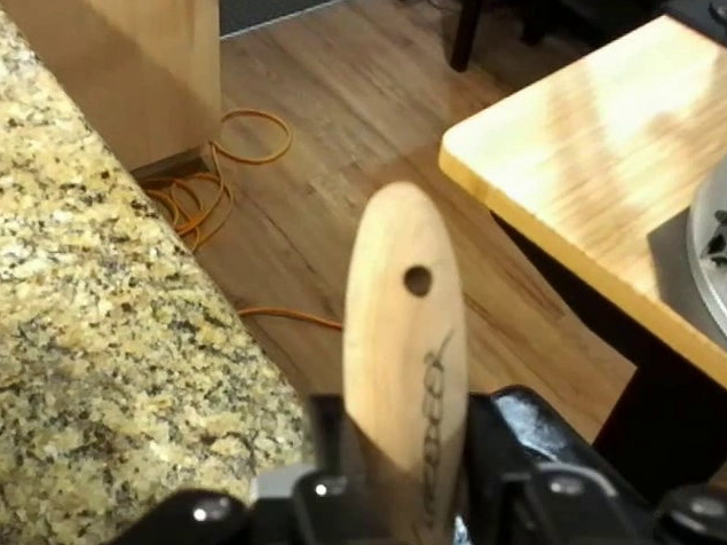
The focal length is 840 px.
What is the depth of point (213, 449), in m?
0.416
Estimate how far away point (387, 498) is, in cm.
15.3
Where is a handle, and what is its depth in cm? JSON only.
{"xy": [404, 353], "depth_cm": 14.7}
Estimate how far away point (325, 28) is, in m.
2.184
